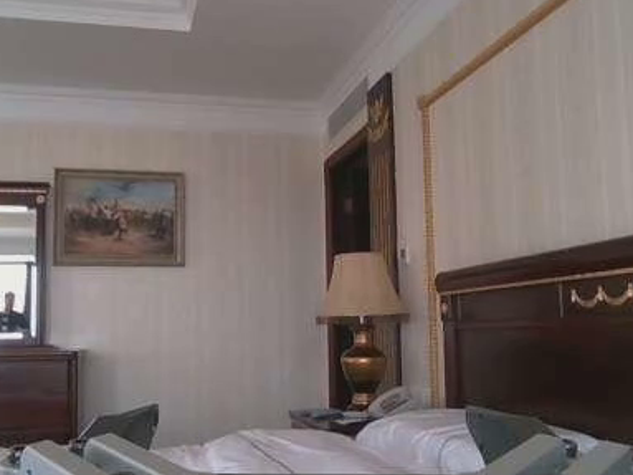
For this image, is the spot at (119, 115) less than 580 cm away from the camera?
yep
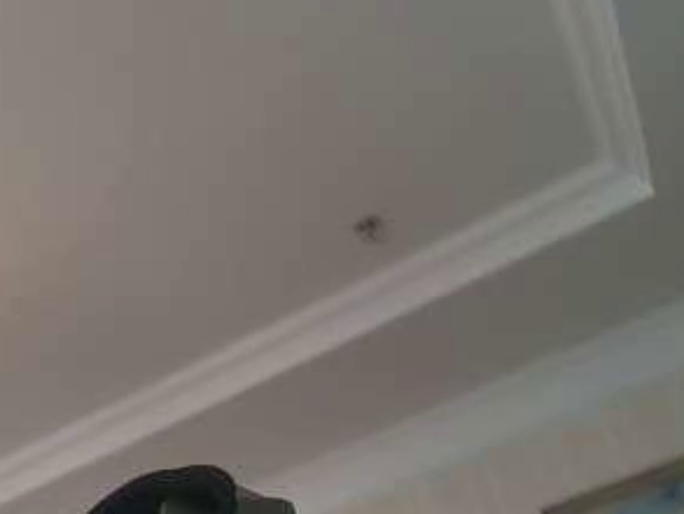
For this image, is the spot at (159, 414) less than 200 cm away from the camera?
nope
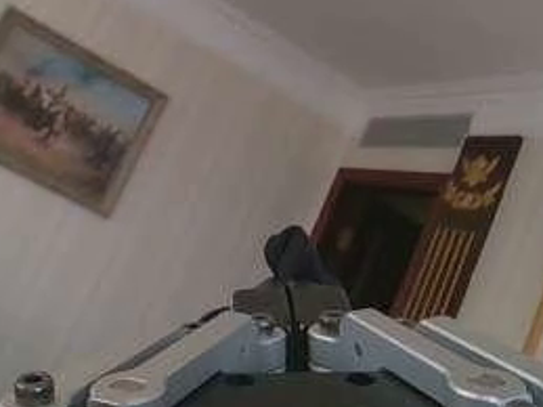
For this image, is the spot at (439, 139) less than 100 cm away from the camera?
nope
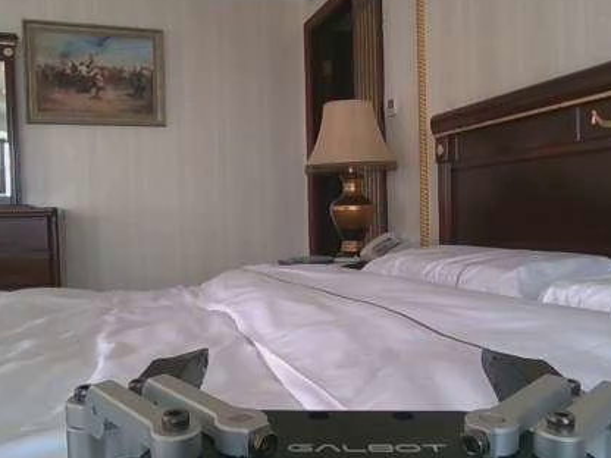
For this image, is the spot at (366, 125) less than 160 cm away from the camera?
nope
